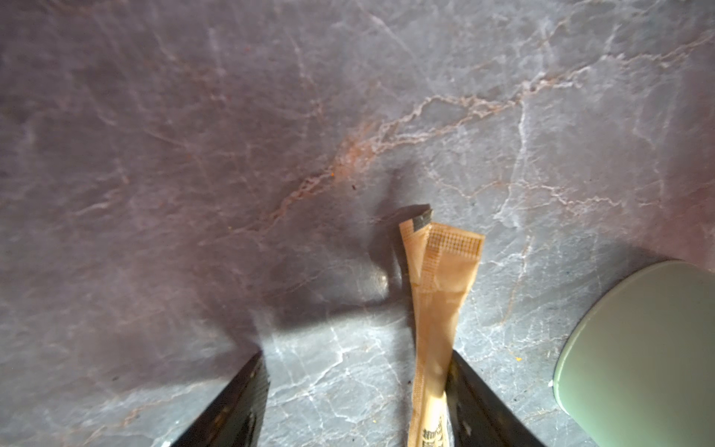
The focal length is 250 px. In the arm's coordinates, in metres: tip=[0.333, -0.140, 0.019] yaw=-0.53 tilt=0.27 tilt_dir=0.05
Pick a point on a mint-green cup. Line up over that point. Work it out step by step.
Mint-green cup: at (634, 377)
Spot straight below the gripper: (350, 347)
Error right in the image ~ 0.118 m
Error up in the image ~ -0.015 m
Image right, in the arm's axes = (cos(yaw), sin(yaw)) = (cos(-0.53), sin(-0.53)) = (0.863, -0.506)
Image up, in the arm's axes = (-sin(yaw), cos(yaw)) = (0.506, 0.863)
Move = error right * image right + error up * image up = 0.118 * (0.863, -0.506) + (-0.015) * (0.506, 0.863) = (0.094, -0.073) m
Target = tip + move = (0.333, -0.140) + (0.094, -0.073) = (0.427, -0.213) m
Length of the move = sqrt(0.094**2 + (-0.073)**2) = 0.119 m
Already lined up (within 0.02 m)? 0.119 >= 0.02, so no
